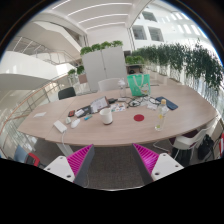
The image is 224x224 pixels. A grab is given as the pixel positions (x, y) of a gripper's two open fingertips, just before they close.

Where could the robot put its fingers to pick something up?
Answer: [[158, 103], [168, 107]]

